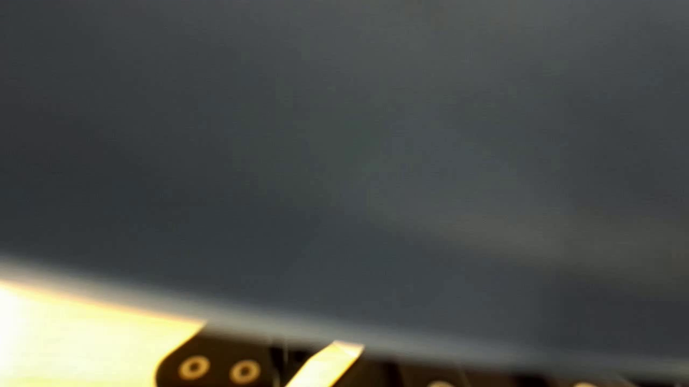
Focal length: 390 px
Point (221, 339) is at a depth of 8.8 centimeters.
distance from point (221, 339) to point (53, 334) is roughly 17.0 centimeters
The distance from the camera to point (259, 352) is 9.3 centimeters.
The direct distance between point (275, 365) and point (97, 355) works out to 17.6 centimeters.
